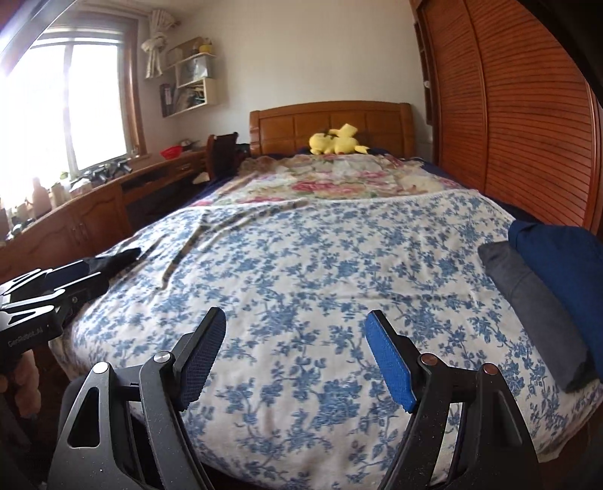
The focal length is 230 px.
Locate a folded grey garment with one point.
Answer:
(535,305)

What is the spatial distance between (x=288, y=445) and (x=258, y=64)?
96.44 inches

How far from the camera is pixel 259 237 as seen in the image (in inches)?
26.08

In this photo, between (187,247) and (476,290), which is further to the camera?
(187,247)

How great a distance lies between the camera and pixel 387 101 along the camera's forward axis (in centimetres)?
161.8

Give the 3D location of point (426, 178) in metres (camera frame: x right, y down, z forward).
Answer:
(0.594, -0.321, 0.897)

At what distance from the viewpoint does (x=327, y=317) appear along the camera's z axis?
355 millimetres

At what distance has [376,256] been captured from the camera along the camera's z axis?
49.5 centimetres

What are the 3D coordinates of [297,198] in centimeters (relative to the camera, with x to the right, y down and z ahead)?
(1.2, -21.4, 96.1)

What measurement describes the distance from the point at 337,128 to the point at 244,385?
1.964 meters

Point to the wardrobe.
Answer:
(528, 113)

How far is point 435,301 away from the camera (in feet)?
1.138

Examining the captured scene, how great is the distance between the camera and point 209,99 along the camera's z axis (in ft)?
5.677

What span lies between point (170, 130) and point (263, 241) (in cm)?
213.7

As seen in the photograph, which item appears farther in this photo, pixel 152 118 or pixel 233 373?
pixel 152 118

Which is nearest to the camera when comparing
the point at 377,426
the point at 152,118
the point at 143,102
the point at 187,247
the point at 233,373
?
the point at 377,426

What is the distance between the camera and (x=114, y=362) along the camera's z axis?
25.7 cm

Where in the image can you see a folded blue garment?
(565, 264)

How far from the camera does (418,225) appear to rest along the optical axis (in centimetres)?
60.3

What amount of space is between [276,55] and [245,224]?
188.6 cm
